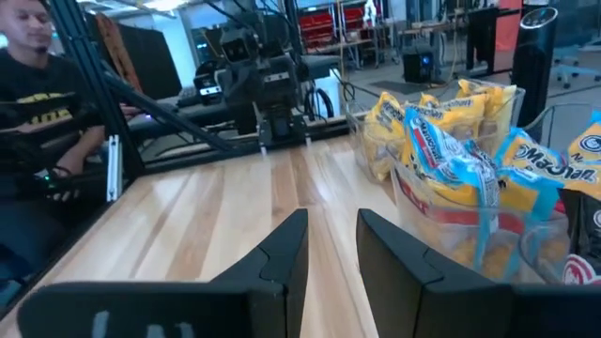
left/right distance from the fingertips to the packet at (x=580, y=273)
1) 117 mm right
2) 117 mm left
1
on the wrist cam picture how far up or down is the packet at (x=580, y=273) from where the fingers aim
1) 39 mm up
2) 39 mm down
2
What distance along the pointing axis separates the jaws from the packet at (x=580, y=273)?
19 mm
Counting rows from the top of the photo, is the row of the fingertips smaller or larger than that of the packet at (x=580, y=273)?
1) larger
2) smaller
2
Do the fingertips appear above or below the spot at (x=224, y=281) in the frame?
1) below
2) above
2
